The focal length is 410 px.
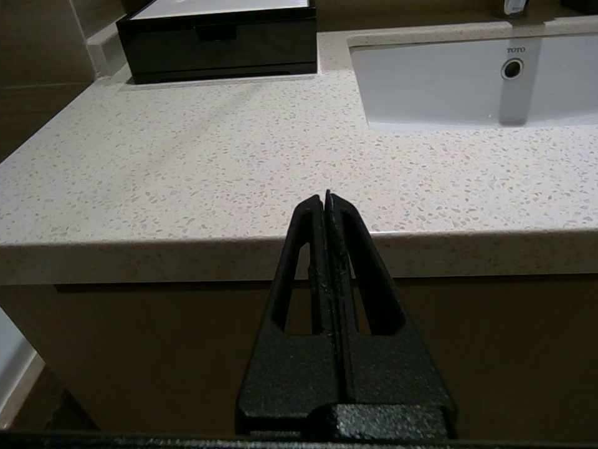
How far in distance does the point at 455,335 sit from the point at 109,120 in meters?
0.37

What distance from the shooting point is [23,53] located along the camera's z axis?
18.67 inches

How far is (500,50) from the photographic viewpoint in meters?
0.58

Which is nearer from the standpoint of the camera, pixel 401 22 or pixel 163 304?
pixel 163 304

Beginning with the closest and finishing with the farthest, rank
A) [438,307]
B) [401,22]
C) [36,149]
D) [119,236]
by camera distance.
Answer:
[119,236] < [438,307] < [36,149] < [401,22]

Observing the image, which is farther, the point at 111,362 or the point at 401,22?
the point at 401,22

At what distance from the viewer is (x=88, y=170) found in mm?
320

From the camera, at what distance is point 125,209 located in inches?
10.90

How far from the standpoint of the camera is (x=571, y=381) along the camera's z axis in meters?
0.36

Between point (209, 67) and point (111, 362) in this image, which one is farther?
point (209, 67)

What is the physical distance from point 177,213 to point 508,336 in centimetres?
26.5

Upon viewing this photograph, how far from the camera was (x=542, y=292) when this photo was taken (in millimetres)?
282

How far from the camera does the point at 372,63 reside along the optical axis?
59.2 centimetres

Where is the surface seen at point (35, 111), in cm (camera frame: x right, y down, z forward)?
(-34.2, -14.7, 52.0)

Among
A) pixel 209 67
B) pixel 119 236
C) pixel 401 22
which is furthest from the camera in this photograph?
pixel 401 22

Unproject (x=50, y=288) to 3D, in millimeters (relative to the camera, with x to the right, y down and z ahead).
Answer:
(-187, 48, 300)

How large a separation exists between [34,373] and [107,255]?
328mm

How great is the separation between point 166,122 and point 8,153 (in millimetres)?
339

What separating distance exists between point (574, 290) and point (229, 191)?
247mm

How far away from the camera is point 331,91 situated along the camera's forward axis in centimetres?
41.9

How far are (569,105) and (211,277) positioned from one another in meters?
0.63

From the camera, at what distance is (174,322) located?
0.31 metres

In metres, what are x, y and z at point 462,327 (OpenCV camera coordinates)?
(0.124, 0.078, 0.309)
